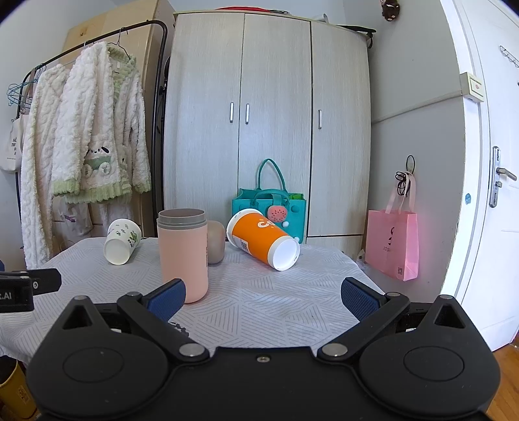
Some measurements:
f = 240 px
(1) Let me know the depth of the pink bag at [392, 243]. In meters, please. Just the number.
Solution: 0.879
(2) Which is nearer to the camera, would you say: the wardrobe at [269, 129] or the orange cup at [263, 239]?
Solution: orange cup
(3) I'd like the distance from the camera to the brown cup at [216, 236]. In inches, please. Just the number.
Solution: 15.5
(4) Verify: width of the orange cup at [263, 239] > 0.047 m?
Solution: Yes
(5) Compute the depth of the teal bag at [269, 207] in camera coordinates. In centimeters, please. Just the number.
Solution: 93.8
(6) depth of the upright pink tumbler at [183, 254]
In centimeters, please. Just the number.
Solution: 26.4
